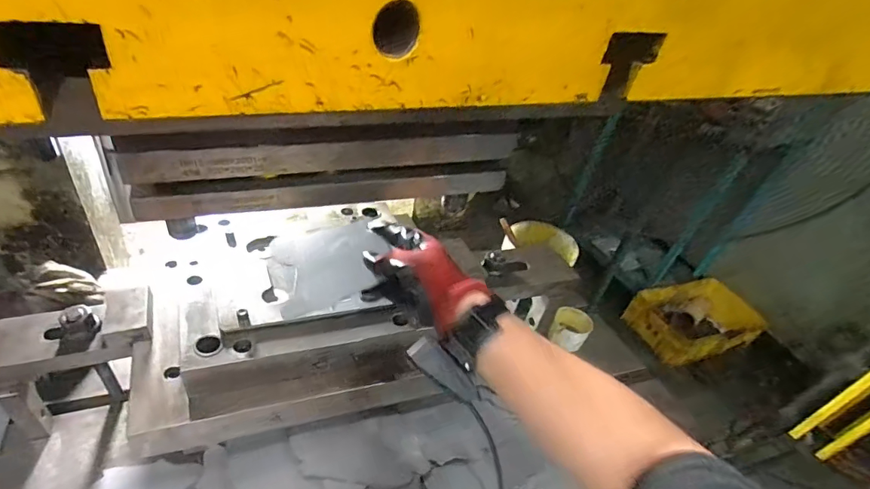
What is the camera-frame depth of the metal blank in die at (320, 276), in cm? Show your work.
Edge pixels: (269, 276), (389, 247)
Real size parallel to the image plane ≈ 14.4 cm
Size in the image = √((389 - 269)² + (276 - 247)²) = 123 px
Focal length ≈ 460 px
Distance from the camera = focal length × real size / size in the image = 460 × 14.4 / 123 = 53.9 cm
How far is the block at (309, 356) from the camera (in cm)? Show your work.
Edge pixels: (129, 386), (417, 323)
Real size parallel to the image plane ≈ 39.1 cm
Size in the image = √((417 - 129)² + (386 - 323)²) = 295 px
Distance from the camera = focal length × real size / size in the image = 460 × 39.1 / 295 = 61.0 cm
